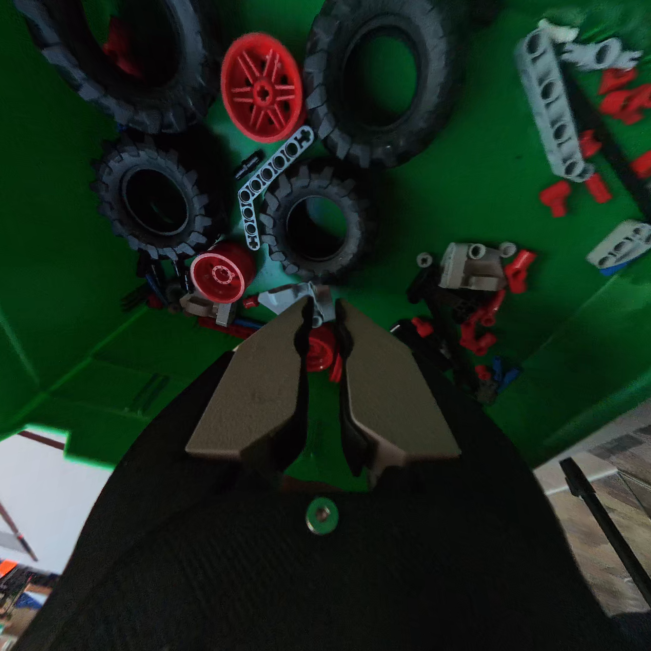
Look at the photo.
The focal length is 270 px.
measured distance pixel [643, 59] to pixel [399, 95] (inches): 3.3
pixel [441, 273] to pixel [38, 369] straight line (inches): 8.2
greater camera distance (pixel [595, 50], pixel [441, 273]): pixel [441, 273]
